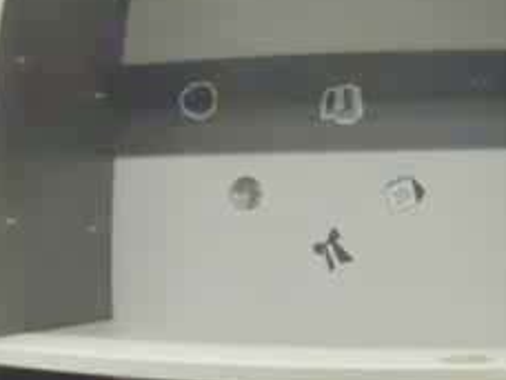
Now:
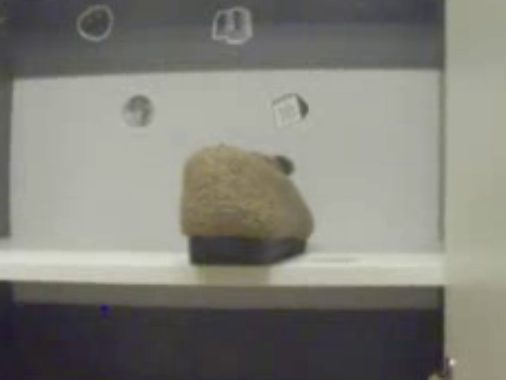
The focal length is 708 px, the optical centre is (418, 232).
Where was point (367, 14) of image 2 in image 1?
[480, 90]
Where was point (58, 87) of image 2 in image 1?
[162, 167]
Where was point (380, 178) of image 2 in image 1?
[498, 265]
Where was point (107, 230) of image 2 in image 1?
[216, 318]
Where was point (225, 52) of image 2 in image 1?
[335, 131]
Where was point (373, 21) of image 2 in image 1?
[487, 97]
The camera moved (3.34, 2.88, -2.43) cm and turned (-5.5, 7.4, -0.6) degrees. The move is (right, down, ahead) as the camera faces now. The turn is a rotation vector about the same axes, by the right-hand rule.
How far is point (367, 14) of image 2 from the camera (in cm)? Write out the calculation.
Same point in image 1: (480, 90)
Lens distortion: too large to triangulate
Depth by eye: about 74.2 cm
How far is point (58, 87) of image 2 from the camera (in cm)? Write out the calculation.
Same point in image 1: (162, 167)
Lens distortion: too large to triangulate
Depth by eye: about 72.1 cm
